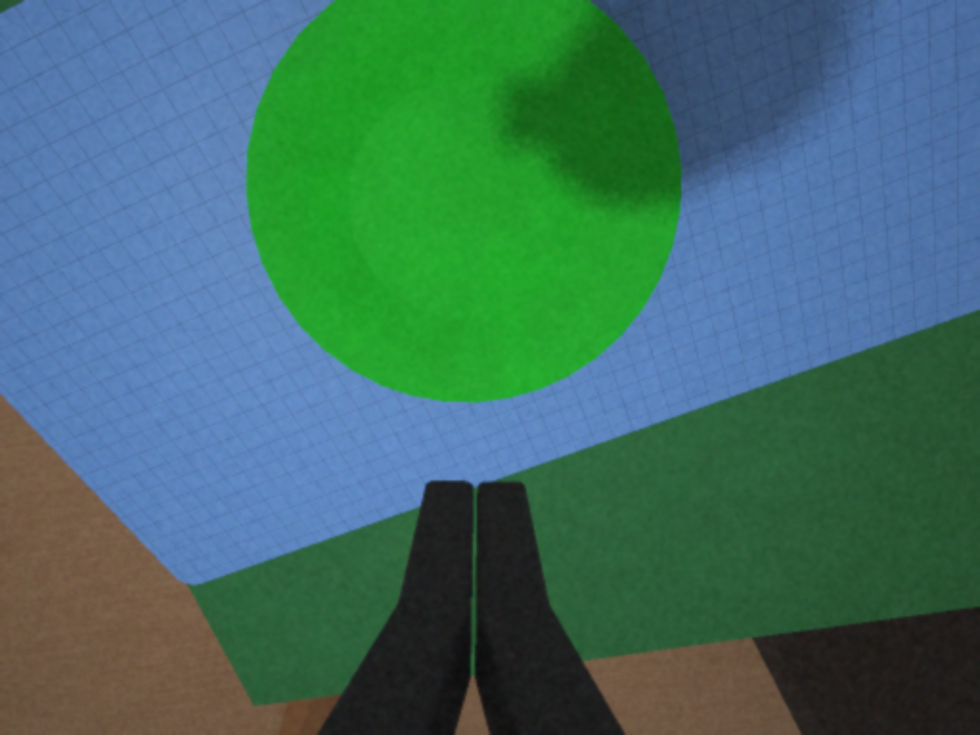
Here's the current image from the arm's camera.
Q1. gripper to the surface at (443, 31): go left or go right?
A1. left

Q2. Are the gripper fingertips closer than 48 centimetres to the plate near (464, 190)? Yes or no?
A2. yes

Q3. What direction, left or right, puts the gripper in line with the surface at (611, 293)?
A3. right

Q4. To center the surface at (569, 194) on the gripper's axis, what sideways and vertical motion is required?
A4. right: 5.2 centimetres / up: 1.2 centimetres

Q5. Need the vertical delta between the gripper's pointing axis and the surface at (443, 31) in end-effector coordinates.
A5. up: 9.3 centimetres

